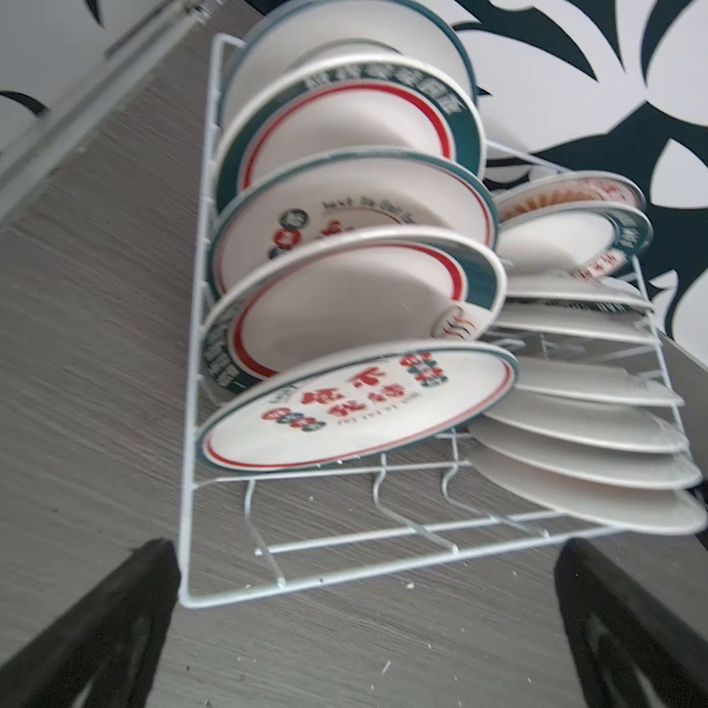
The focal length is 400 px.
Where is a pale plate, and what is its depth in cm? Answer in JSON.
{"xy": [640, 510], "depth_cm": 26.0}
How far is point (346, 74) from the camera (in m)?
0.216
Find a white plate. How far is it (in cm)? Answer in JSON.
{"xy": [376, 396], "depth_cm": 23.2}
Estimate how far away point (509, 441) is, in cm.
28.9
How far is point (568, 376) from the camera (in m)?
0.284
